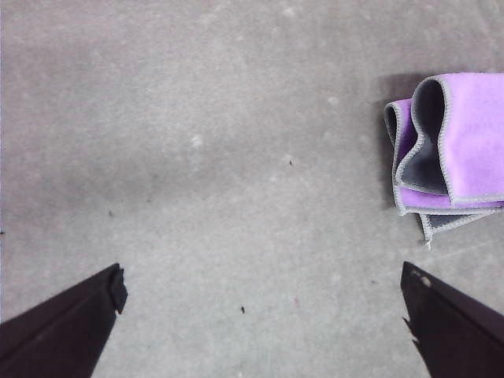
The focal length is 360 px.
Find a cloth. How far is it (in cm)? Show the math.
Pixel: (449, 150)
Opposite edges: (444, 74), (444, 229)
Size in pixels = 229 - 74 = 155 px
Physical size ~ 13.1 cm
Depth = focal length * physical size / size in pixels = 360 * 13.1 / 155 = 30.4 cm
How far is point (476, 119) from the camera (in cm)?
30.1
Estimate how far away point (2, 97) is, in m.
0.267
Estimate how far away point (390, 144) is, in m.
0.328
